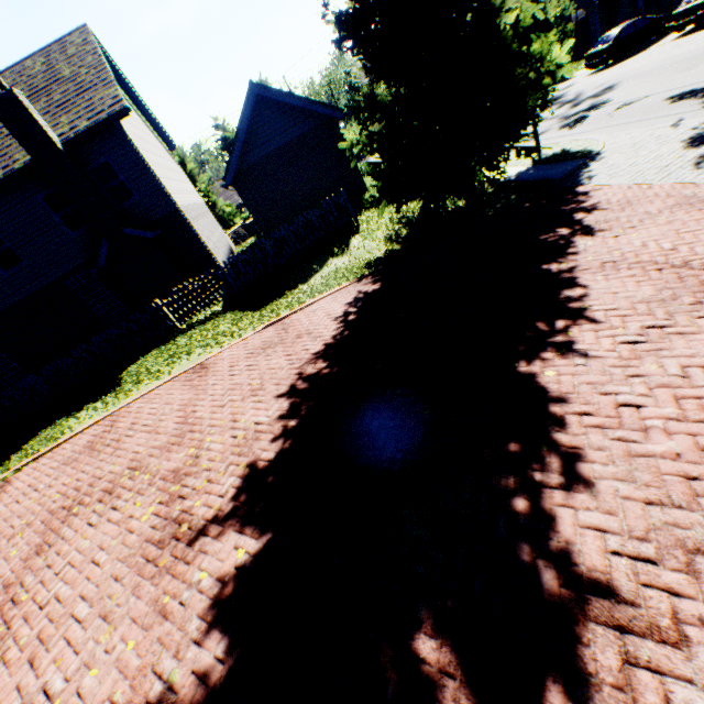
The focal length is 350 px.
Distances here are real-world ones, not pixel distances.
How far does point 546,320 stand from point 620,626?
4029 mm

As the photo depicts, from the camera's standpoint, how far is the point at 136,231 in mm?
13820

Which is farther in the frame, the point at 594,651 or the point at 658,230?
the point at 658,230

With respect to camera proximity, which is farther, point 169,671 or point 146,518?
point 146,518

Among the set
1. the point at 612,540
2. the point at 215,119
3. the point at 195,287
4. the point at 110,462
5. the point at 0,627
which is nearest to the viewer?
the point at 612,540

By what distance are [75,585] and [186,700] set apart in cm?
287

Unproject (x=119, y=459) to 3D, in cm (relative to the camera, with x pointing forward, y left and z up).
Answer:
(715, 473, -218)

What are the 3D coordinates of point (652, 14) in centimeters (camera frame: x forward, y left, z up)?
(2731, -2334, 2616)

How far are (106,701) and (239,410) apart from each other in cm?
401

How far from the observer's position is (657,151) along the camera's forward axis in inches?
373

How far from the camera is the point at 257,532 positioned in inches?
162

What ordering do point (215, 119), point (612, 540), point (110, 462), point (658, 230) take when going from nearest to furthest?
point (612, 540)
point (658, 230)
point (110, 462)
point (215, 119)

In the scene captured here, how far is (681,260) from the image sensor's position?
18.0ft

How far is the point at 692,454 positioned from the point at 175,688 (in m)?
4.95

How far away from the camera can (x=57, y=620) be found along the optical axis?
4320 millimetres

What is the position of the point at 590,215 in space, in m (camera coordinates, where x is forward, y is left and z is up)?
(8.20, -5.54, 3.19)

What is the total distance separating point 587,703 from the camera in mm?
2115

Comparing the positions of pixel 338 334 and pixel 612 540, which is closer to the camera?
pixel 612 540

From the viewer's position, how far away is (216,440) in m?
6.14

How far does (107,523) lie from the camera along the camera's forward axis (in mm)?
5539

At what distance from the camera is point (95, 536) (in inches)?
212

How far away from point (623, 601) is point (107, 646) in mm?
4862

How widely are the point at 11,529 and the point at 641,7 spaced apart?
41845 millimetres
